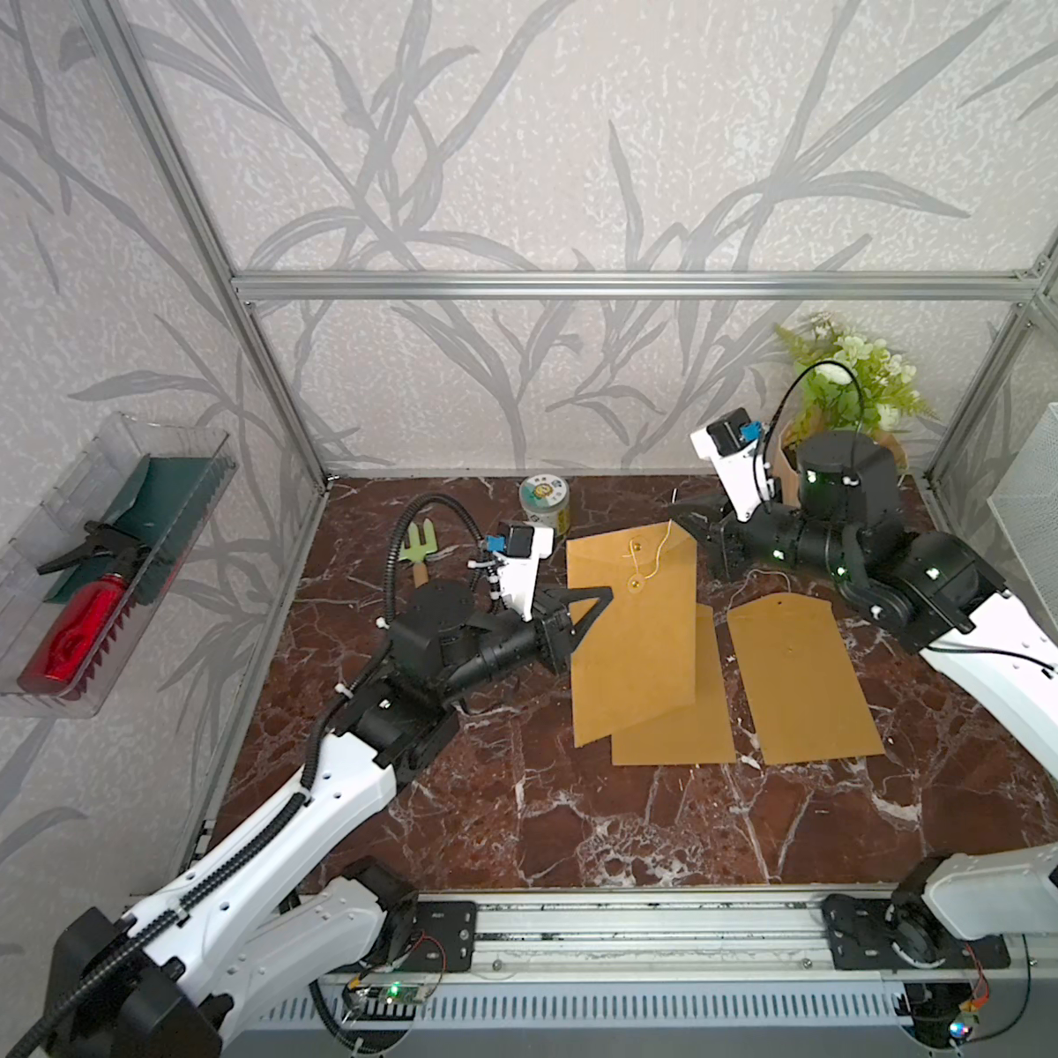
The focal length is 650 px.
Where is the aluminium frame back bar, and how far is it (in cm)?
(964, 286), 95.5 cm
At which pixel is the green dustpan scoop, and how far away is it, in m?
(139, 544), 0.678 m
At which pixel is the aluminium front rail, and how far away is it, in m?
(563, 938), 0.764 m
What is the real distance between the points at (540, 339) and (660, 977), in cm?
89.1
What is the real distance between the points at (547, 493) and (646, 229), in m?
0.430
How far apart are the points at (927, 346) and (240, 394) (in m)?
1.112
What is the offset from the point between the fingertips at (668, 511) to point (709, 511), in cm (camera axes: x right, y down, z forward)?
3.0, 0.2, -7.0
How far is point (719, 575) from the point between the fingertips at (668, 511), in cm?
10.6
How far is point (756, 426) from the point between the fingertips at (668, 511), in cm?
15.4
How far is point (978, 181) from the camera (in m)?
0.874
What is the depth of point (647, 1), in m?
0.725
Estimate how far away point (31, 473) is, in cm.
64.9
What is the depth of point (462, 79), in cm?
78.2
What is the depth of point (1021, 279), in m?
0.948
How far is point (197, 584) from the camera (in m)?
0.923
